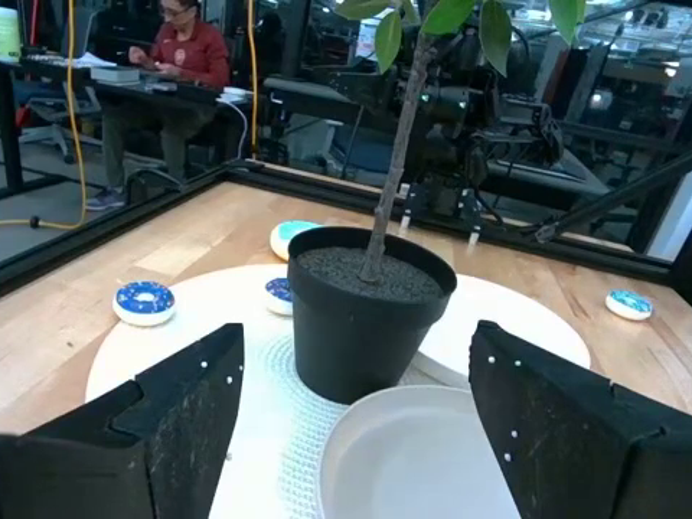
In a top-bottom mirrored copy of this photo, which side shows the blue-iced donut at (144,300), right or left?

left

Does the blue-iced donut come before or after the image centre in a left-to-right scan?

before

